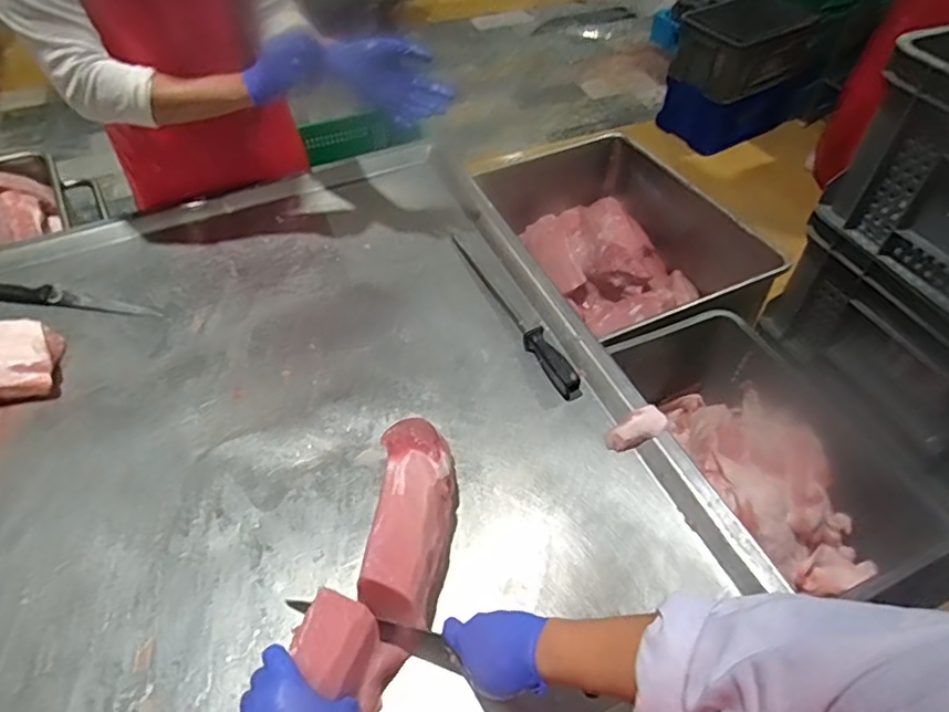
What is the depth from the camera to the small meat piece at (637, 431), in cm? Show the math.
Edge pixels: (606, 444), (664, 414)
Physical size parallel to the image plane ~ 9.0 cm
Apparent size = sqrt((664 - 606)**2 + (444 - 414)**2) = 65 px
Focal length ~ 620 px
Depth = focal length * physical size / apparent size = 620 * 9.0 / 65 = 85.8 cm
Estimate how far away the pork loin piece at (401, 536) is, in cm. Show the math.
Edge pixels: (427, 421), (393, 622)
Physical size parallel to the image plane ~ 24.7 cm
Apparent size = sqrt((427 - 393)**2 + (622 - 421)**2) = 204 px
Depth = focal length * physical size / apparent size = 620 * 24.7 / 204 = 75.1 cm
